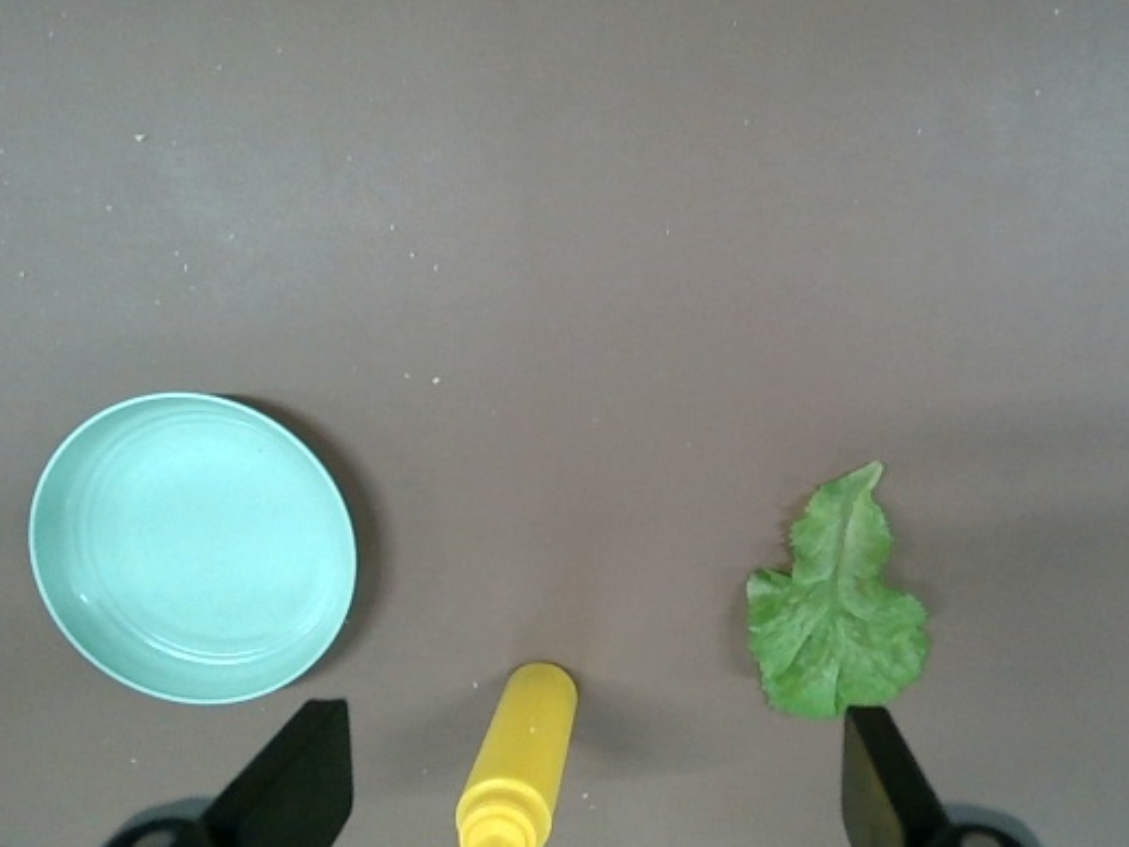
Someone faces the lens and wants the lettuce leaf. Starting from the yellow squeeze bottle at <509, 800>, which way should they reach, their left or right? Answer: Left
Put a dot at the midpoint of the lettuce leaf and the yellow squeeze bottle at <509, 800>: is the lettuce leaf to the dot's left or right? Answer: Right
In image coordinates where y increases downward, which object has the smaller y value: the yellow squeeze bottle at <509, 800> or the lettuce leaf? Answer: The lettuce leaf
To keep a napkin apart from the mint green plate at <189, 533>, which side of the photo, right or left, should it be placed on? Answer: Right
